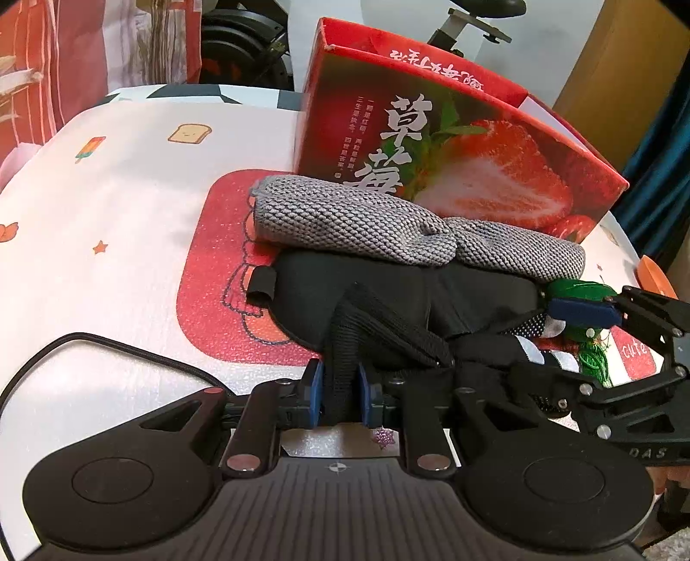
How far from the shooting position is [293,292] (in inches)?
7.42

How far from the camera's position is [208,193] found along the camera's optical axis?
23.4 cm

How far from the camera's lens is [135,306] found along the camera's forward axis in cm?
16.5

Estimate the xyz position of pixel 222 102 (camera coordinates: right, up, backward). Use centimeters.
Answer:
(-15.2, 24.4, -34.9)

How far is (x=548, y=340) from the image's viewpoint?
0.223 meters

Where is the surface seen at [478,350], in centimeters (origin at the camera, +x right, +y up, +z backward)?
(7.7, -3.4, -16.4)

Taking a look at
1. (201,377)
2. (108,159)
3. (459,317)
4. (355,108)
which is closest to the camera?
(201,377)

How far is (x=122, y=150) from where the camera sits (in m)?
0.246

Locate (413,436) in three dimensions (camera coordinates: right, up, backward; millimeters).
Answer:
(17, -34, -67)

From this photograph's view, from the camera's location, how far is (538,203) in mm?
234

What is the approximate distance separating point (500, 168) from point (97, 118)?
448mm

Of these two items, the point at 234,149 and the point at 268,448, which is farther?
the point at 234,149

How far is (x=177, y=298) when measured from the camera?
6.92 inches

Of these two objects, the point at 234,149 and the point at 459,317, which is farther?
the point at 234,149

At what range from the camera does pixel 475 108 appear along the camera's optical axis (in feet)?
0.560

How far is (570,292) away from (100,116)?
0.549 m

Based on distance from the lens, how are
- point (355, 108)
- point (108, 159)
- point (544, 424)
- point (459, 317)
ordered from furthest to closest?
point (108, 159), point (459, 317), point (355, 108), point (544, 424)

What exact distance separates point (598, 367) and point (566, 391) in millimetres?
143

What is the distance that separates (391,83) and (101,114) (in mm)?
375

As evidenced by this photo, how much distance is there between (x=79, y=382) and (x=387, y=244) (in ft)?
0.674

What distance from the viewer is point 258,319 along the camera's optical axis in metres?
0.182

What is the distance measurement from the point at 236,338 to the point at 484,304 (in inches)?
6.69

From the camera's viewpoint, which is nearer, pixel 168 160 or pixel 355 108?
pixel 355 108
